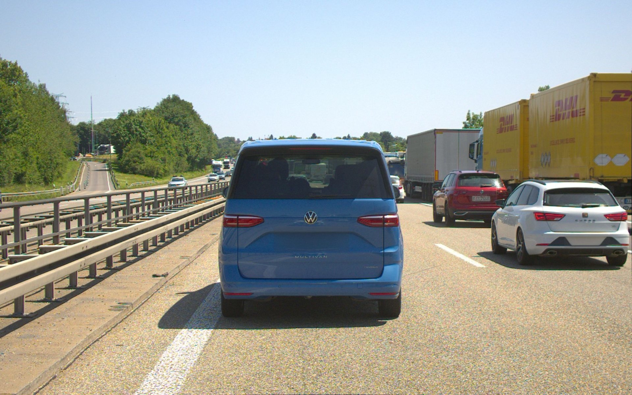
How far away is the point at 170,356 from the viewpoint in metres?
9.28

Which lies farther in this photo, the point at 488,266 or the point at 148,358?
the point at 488,266

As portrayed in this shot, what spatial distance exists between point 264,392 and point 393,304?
3466 millimetres

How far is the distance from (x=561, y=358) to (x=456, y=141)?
2005 inches

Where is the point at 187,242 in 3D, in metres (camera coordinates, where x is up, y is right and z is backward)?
(-0.99, -2.55, -22.81)

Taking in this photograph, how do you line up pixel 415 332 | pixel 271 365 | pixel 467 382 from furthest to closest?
pixel 415 332, pixel 271 365, pixel 467 382

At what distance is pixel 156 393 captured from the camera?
777 cm

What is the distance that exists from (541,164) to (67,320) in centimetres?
2815

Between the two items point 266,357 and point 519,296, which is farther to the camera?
point 519,296

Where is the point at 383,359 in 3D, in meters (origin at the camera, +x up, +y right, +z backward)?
(-1.34, 0.57, -9.20)

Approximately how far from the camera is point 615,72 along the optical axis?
92.3 feet

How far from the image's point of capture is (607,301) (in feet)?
44.3

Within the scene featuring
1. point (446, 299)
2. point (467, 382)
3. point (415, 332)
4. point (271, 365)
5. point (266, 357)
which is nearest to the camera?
point (467, 382)

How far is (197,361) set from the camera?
906cm

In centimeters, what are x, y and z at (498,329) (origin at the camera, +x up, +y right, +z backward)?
(-131, 179, -1095)

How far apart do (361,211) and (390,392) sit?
127 inches

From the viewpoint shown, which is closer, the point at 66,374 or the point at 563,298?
the point at 66,374

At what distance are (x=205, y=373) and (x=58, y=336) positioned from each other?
194 cm

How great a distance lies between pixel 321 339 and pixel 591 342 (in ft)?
7.97

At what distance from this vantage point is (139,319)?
462 inches

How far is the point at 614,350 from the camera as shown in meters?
9.66

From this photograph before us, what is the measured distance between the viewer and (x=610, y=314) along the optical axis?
40.0 ft

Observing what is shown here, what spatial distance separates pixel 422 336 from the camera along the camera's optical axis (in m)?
10.4
